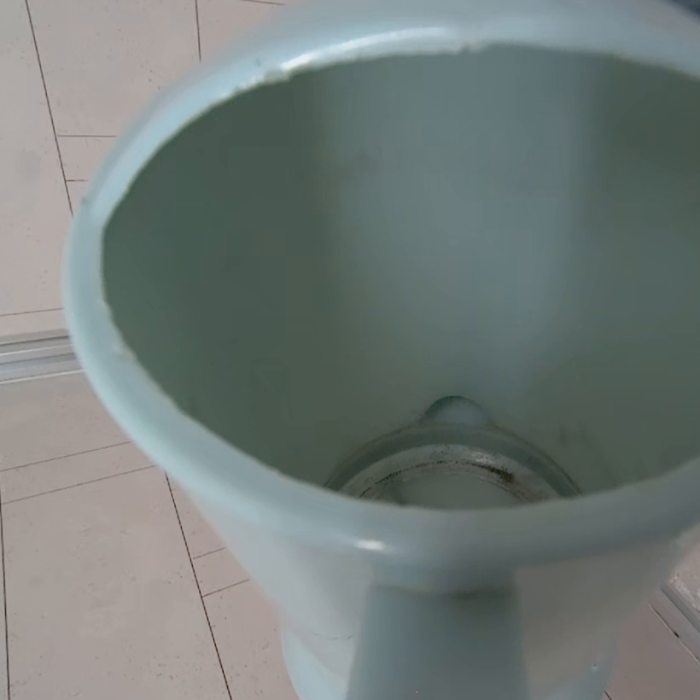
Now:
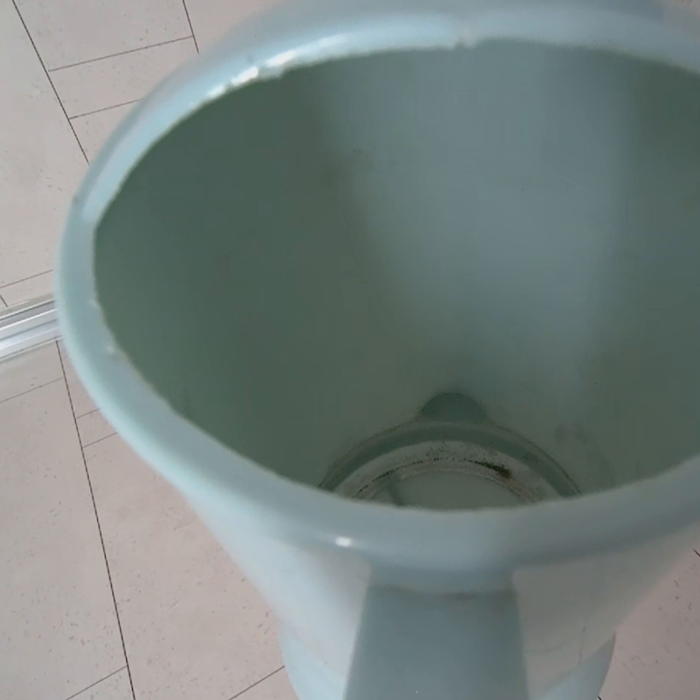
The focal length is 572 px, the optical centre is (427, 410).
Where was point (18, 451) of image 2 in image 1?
out of view
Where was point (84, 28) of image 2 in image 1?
[104, 106]
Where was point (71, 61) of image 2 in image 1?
[82, 130]
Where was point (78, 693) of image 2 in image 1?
out of view
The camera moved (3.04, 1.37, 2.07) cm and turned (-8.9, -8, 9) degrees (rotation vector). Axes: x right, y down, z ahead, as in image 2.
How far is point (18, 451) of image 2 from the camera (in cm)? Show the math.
Same point in image 1: out of view, so can't triangulate
Estimated depth ≈ 50.6 cm
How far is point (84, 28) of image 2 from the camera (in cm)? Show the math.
Same point in image 1: (104, 106)
Lens distortion: small, but non-square pixels can throw off triangulation
Estimated depth ≈ 48.6 cm
